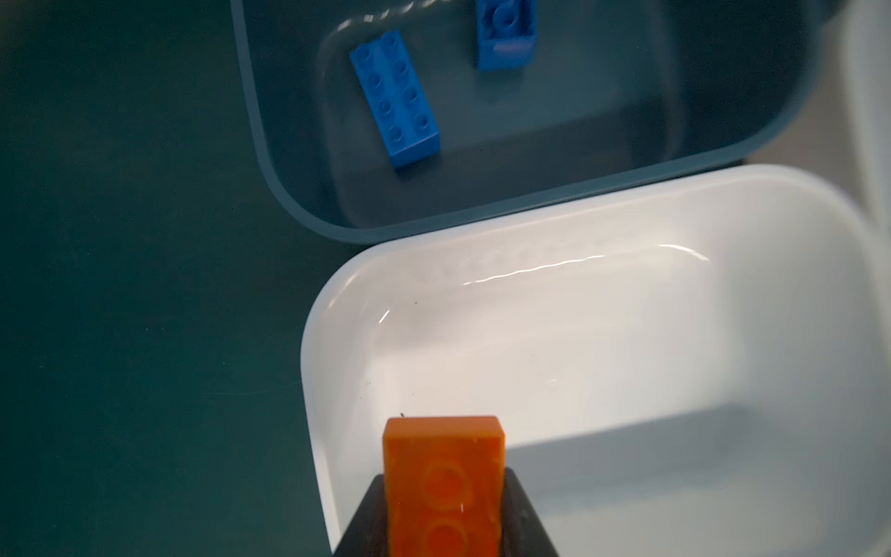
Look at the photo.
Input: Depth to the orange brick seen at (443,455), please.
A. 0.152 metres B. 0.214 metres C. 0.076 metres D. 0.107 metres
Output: C.
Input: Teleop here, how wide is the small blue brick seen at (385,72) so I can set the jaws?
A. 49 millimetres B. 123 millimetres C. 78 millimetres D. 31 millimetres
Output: D.
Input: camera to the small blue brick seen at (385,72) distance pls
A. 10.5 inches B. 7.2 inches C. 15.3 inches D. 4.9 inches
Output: B.
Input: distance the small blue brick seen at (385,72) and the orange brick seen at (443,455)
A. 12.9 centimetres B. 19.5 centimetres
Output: B.
